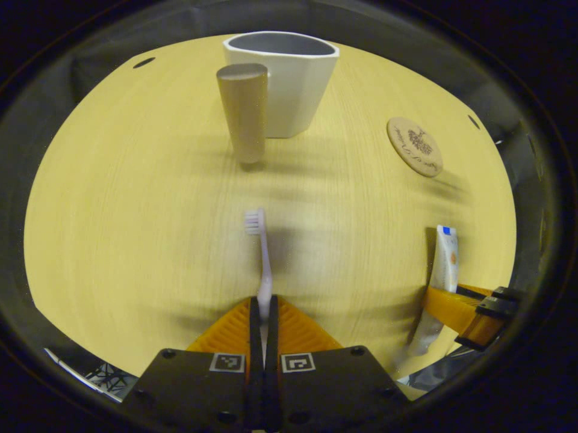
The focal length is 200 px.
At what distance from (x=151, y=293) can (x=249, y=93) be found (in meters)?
0.194

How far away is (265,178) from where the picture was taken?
16.8 cm

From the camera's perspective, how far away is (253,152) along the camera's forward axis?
13.0cm

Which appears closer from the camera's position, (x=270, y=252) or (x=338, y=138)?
(x=270, y=252)

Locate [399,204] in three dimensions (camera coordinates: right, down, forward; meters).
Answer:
(0.124, -0.015, 0.187)

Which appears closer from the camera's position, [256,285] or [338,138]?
[256,285]

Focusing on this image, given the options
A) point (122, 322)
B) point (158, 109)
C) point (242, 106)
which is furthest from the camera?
point (158, 109)

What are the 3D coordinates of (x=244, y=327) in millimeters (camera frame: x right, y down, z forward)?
(-24, 77, 95)

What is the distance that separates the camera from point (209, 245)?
0.148 meters

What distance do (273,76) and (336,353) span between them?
183 millimetres

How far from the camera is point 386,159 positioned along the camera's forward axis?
19.5cm

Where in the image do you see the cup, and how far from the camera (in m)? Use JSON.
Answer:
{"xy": [288, 83], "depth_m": 0.105}

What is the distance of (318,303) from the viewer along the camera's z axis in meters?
0.154

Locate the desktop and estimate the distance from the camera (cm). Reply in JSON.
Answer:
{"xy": [126, 228], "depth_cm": 13.7}

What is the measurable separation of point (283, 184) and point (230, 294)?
119 mm

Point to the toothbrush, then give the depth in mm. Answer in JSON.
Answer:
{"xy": [265, 284], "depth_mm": 144}

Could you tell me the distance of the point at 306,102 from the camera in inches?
5.20

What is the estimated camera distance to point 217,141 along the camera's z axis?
16.8 cm

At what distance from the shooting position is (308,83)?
0.353 feet

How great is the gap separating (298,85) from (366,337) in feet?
0.877
